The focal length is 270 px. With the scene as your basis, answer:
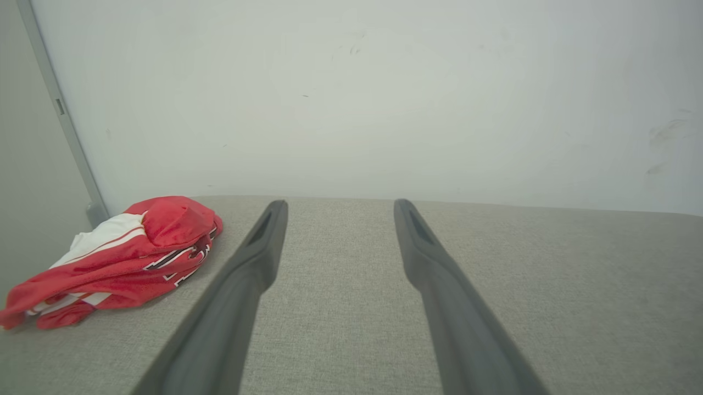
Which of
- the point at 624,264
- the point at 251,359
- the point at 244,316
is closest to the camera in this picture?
the point at 244,316

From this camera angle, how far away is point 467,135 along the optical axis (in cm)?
61.2

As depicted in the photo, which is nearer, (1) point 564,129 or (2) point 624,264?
(2) point 624,264

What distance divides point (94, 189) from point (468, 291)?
997 mm

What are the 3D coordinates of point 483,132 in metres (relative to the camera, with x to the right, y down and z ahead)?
(0.308, -0.132, 0.607)

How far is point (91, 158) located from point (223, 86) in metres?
0.449

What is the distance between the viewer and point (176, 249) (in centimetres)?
27.3

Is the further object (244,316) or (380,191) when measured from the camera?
(380,191)

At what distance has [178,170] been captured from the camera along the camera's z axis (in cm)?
69.9

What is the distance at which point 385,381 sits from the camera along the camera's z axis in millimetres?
204

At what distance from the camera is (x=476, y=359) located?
5.2 cm

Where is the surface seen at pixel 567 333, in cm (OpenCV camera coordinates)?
(19.9, 13.1, 23.4)

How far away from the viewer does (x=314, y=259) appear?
32.5 centimetres

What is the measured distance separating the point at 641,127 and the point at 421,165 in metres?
0.512

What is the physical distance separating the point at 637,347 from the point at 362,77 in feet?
1.863

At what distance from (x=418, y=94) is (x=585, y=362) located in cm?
51.2

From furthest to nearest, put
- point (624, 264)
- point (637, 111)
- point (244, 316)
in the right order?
point (637, 111) > point (624, 264) > point (244, 316)

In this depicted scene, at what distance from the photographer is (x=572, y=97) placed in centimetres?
56.4

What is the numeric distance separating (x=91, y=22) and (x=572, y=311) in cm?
96.7

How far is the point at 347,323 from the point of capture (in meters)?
0.247

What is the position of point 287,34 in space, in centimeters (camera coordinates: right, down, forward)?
(-12.5, -32.1, 54.9)

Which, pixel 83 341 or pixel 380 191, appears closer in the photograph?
pixel 83 341

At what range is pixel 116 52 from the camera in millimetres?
578
